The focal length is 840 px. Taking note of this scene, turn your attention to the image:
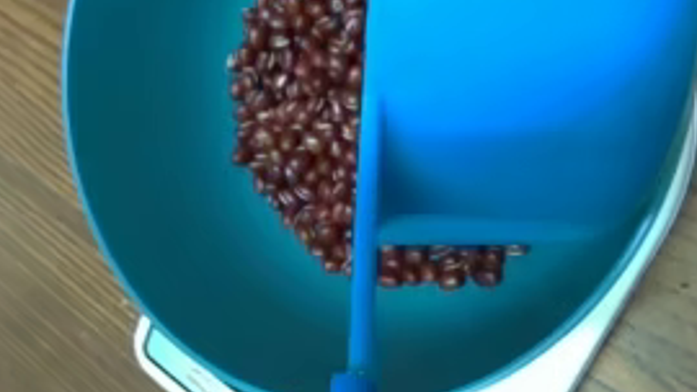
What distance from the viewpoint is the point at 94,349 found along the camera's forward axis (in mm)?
366

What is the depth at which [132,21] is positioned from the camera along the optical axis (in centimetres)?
24.7

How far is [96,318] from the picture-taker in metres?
0.365

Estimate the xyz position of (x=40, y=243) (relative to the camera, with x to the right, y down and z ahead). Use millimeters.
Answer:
(-138, 21, 380)

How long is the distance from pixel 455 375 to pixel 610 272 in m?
0.045

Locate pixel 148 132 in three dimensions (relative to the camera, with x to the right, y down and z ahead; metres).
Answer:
(-0.059, -0.019, 0.253)

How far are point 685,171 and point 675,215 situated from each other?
0.061 ft

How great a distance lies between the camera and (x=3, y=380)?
39.2 cm

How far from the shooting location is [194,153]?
0.262 metres

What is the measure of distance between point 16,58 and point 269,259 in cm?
20.1

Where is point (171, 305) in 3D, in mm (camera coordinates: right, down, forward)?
(-47, 29, 226)

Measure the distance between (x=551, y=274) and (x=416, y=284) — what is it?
0.143 ft

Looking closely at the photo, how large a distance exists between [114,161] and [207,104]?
0.130 feet

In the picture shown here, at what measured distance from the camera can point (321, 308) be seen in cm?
24.5

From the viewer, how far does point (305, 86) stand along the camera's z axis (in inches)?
9.97

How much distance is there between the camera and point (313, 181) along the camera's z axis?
0.252m

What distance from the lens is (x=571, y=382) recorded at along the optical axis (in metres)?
0.251

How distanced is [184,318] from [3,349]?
0.207 m
